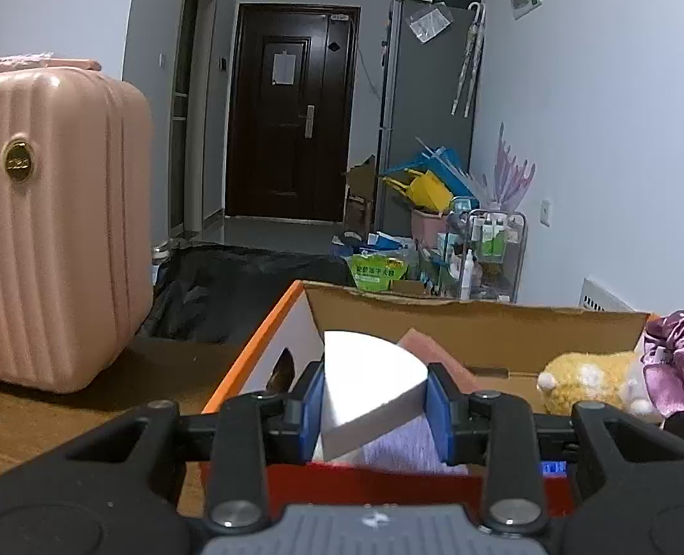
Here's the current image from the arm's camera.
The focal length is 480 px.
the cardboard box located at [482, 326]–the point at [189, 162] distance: 12 ft
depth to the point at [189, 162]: 12 ft
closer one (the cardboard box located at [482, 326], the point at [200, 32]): the cardboard box located at [482, 326]
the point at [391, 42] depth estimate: 8 ft
